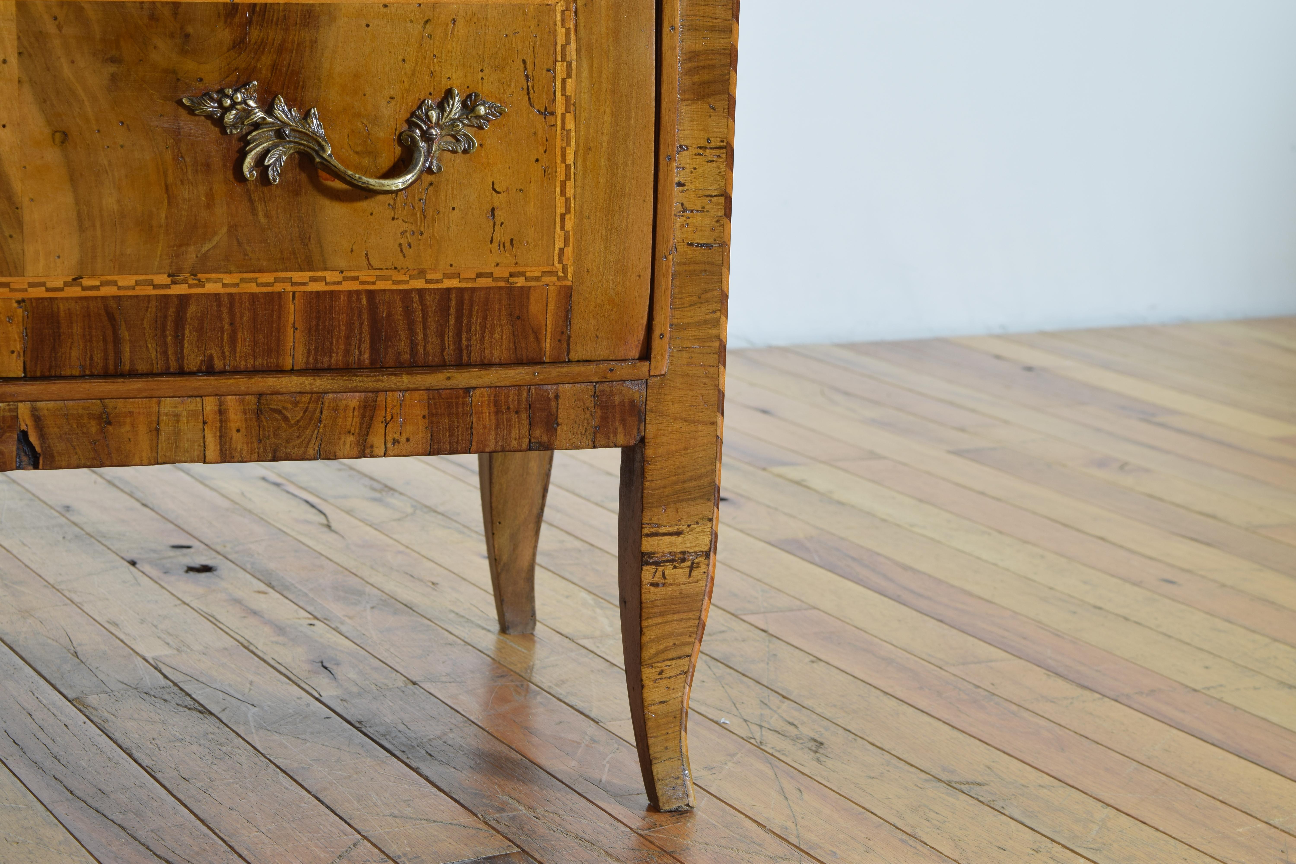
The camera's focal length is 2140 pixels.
Q: which is bigger between the leaf-motif brass casting and the cabriole front leg at pixel <665, 604>
A: It's the cabriole front leg.
Q: How wide is the cabriole front leg at pixel <665, 604> where the fingers would close on it? Measure in meters.
A: Around 0.042 m across.
